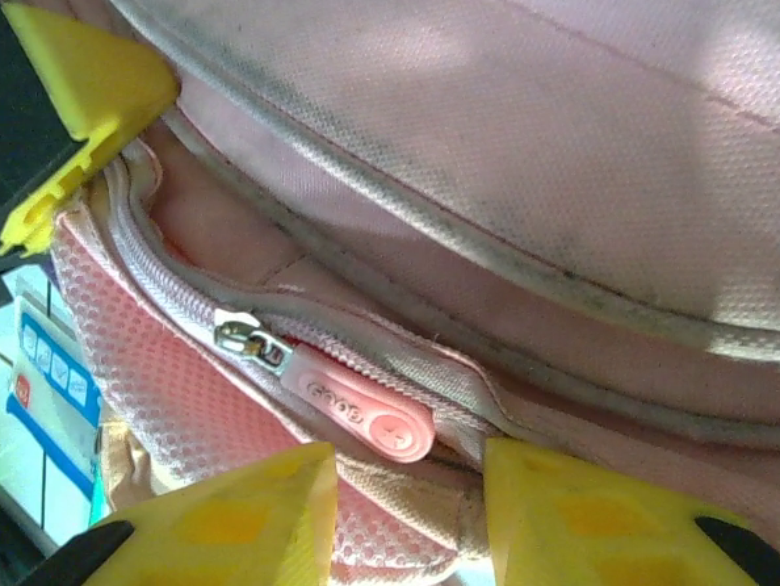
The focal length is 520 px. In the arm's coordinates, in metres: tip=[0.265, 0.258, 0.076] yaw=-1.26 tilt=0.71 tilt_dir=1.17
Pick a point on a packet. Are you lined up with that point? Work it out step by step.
Packet: at (50, 396)
Going straight down, the gripper lands at: (408, 467)
Error right in the image ≈ -0.292 m
Error up in the image ≈ -0.037 m (as if seen from straight overhead; perspective puts the point's pixel above the landing spot)
Image right, in the arm's axes = (cos(yaw), sin(yaw)) = (cos(-1.26), sin(-1.26)) = (0.306, -0.952)
Image up, in the arm's axes = (-sin(yaw), cos(yaw)) = (0.952, 0.306)
Move = error right * image right + error up * image up = -0.292 * (0.306, -0.952) + (-0.037) * (0.952, 0.306) = (-0.125, 0.267) m
Target = tip + move = (0.265, 0.258) + (-0.125, 0.267) = (0.140, 0.525) m
Length of the move = sqrt((-0.125)^2 + 0.267^2) = 0.295 m
Lined up (within 0.02 m)? 0.295 >= 0.02, so no
